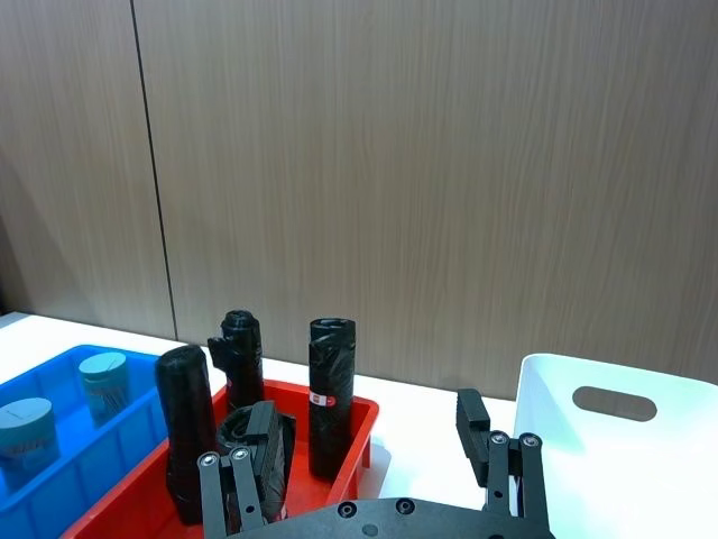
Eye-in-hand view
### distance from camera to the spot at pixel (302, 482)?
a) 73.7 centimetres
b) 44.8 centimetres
b

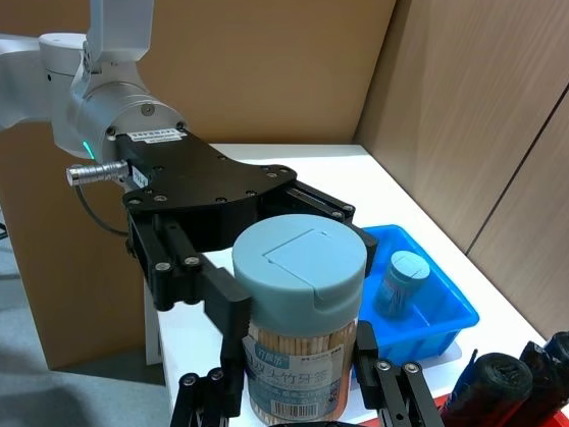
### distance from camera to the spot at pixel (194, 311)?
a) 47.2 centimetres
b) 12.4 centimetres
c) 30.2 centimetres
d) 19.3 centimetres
a

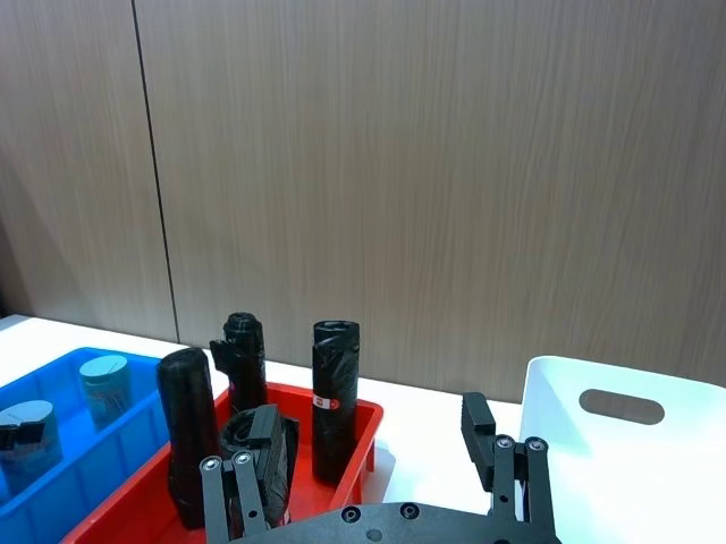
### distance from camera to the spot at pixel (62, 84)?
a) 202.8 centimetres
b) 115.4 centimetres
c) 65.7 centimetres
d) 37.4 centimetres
c

